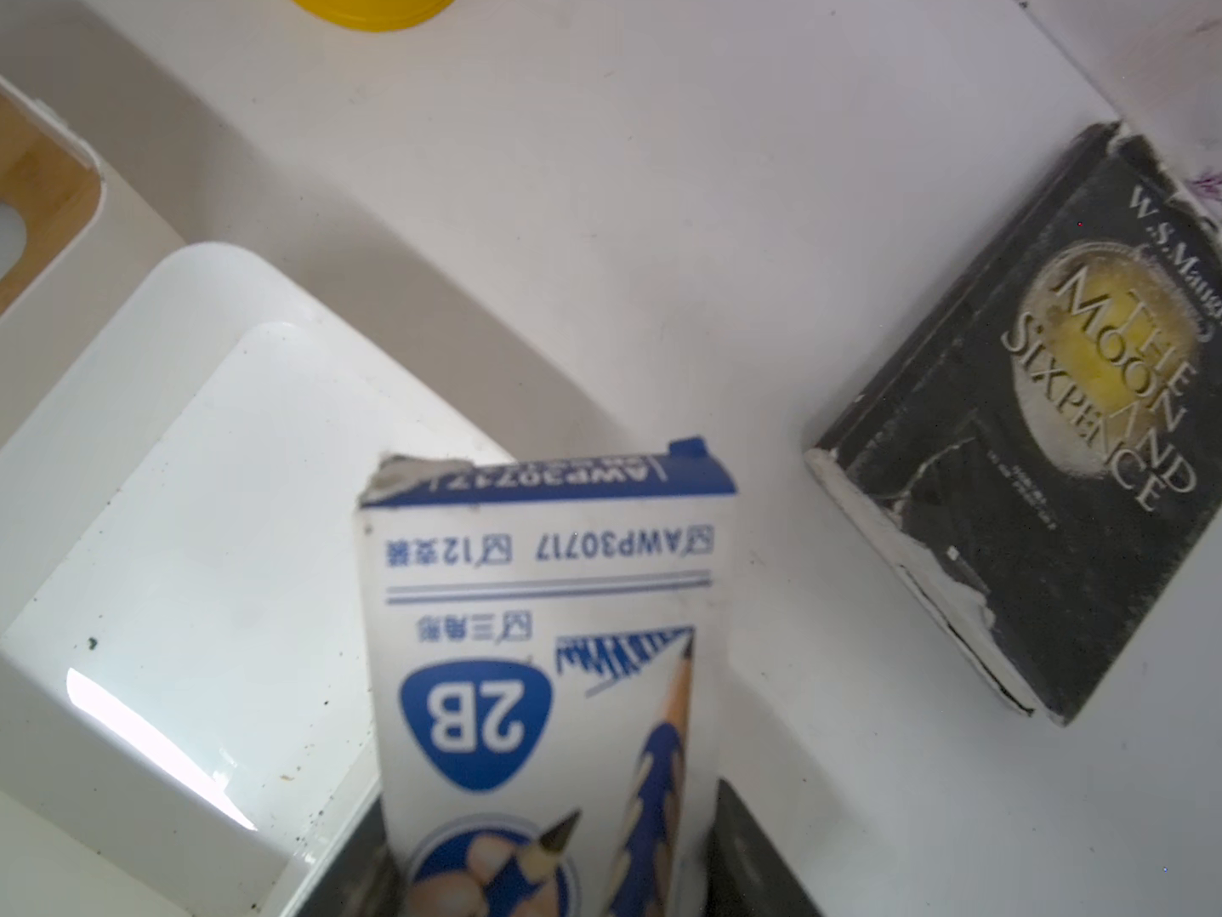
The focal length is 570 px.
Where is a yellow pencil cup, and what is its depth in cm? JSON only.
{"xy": [386, 11], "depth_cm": 21.9}
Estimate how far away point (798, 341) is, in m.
0.25
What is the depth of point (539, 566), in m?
0.07
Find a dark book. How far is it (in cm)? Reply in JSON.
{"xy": [1032, 461], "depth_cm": 24.7}
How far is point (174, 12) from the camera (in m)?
0.21
